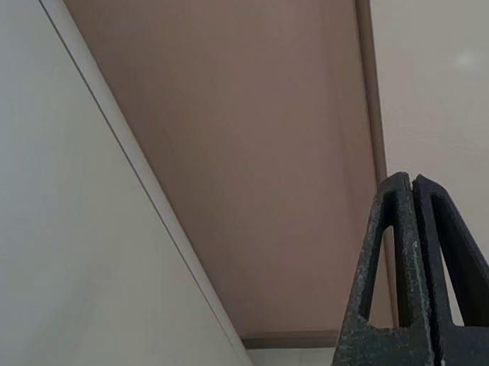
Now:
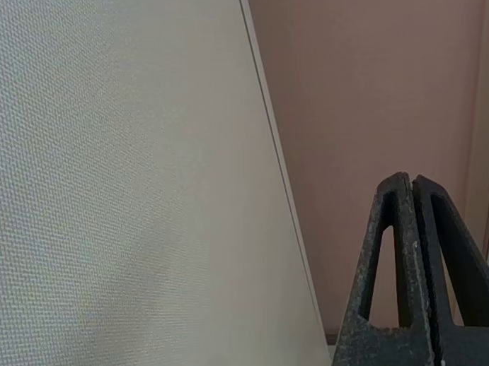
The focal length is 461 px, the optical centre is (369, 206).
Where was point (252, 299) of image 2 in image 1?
[76, 305]
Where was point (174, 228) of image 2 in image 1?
out of view
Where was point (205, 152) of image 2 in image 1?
out of view
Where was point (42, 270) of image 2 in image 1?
out of view
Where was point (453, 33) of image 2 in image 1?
[306, 38]
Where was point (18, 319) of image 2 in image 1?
out of view
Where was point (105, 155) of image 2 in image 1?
out of view
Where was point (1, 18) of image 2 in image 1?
out of view
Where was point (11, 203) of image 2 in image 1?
out of view
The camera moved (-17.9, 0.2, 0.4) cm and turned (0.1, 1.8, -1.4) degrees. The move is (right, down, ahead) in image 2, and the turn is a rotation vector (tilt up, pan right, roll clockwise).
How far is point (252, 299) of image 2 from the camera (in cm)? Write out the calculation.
Same point in image 1: (76, 305)
Lens distortion: small
With the camera's turn undone = (76, 305) rotated by (-0.1, -1.8, 1.4) degrees = (53, 300)
Shift in x = 53 − 252 = -199 px
Pixels from centre = 53 − 369 = -316 px
Depth = (focal length × move right − pixels from centre × move ahead) ÷ shift = (461 × (-17.9) − (-316) × 0.4) ÷ (-199) = (-8251.9 − (-126.4)) ÷ (-199) = -8125.5 ÷ (-199) = 40.8 cm
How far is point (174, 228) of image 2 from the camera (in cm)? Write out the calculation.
Same point in image 1: out of view, so can't triangulate
Depth ≈ 26.4 cm
